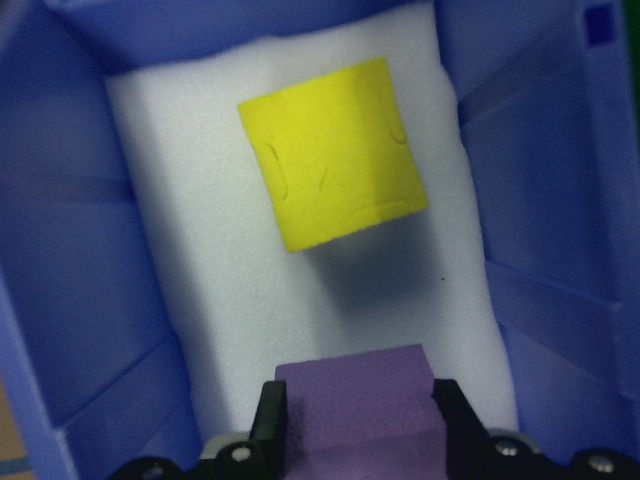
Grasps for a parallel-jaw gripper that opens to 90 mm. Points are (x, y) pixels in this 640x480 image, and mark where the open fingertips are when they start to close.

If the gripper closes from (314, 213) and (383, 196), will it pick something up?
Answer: No

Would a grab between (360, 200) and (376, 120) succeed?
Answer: No

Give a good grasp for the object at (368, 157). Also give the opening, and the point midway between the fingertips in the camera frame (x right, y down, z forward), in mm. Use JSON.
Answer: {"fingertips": [[251, 190], [419, 133]], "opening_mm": 86, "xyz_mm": [5, -38, 224]}

